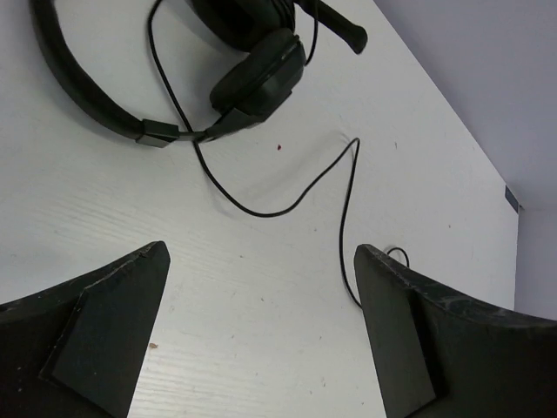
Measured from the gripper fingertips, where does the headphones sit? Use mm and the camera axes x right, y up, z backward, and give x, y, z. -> (-6, 168, -130)
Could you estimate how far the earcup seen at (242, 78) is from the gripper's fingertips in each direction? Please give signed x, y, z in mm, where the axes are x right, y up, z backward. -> (-17, 115, -102)
